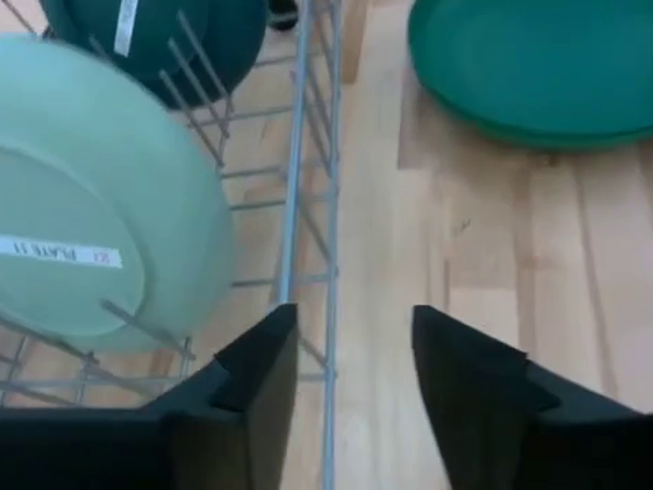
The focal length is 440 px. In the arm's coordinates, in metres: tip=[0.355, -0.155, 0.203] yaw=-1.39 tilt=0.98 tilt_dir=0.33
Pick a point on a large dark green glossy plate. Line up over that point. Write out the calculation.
Large dark green glossy plate: at (95, 25)
Going straight down, the gripper lands at: (401, 462)
Gap right in the image ≈ -0.197 m
Gap up in the image ≈ 0.297 m
Image right, in the arm's axes = (cos(yaw), sin(yaw)) = (cos(-1.39), sin(-1.39)) = (0.180, -0.984)
Image up, in the arm's axes = (-sin(yaw), cos(yaw)) = (0.984, 0.180)
Move = gap right · image right + gap up · image up = -0.197 · (0.180, -0.984) + 0.297 · (0.984, 0.180) = (0.257, 0.247) m
Target = tip + move = (0.355, -0.155) + (0.257, 0.247) = (0.612, 0.092) m
Length of the move = √(0.257² + 0.247²) = 0.356 m
Lined up before moving (within 0.02 m)? 0.356 ≥ 0.02, so no
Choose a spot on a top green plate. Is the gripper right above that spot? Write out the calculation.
Top green plate: at (558, 67)
Going straight down, the gripper lands at: (401, 462)
Gap right in the image ≈ 0.165 m
Gap up in the image ≈ 0.288 m
Image right, in the arm's axes = (cos(yaw), sin(yaw)) = (cos(-1.39), sin(-1.39)) = (0.180, -0.984)
Image up, in the arm's axes = (-sin(yaw), cos(yaw)) = (0.984, 0.180)
Move = gap right · image right + gap up · image up = 0.165 · (0.180, -0.984) + 0.288 · (0.984, 0.180) = (0.313, -0.111) m
Target = tip + move = (0.355, -0.155) + (0.313, -0.111) = (0.668, -0.266) m
Length of the move = √(0.313² + (-0.111)²) = 0.332 m
Lined up (within 0.02 m)? 0.332 ≥ 0.02, so no
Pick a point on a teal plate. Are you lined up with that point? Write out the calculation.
Teal plate: at (61, 199)
Going straight down, the gripper lands at: (401, 462)
Gap right in the image ≈ -0.137 m
Gap up in the image ≈ 0.089 m
Image right, in the arm's axes = (cos(yaw), sin(yaw)) = (cos(-1.39), sin(-1.39)) = (0.180, -0.984)
Image up, in the arm's axes = (-sin(yaw), cos(yaw)) = (0.984, 0.180)
Move = gap right · image right + gap up · image up = -0.137 · (0.180, -0.984) + 0.089 · (0.984, 0.180) = (0.063, 0.151) m
Target = tip + move = (0.355, -0.155) + (0.063, 0.151) = (0.418, -0.004) m
Length of the move = √(0.063² + 0.151²) = 0.164 m
Lined up (within 0.02 m)? 0.164 ≥ 0.02, so no
